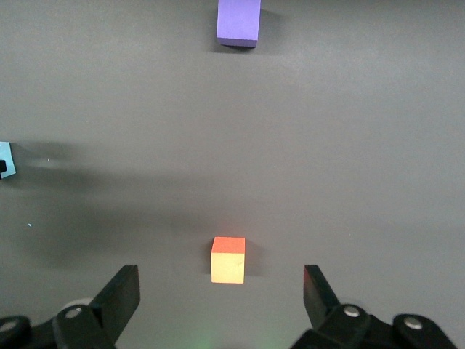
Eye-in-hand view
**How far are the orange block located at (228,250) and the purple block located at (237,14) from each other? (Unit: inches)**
15.2 inches

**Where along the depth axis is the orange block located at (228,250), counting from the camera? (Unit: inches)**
20.3 inches

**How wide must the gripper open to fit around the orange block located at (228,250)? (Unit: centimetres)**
5.9 centimetres

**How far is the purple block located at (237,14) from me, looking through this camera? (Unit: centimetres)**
40.4 centimetres

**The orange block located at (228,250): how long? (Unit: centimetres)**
8.4 centimetres

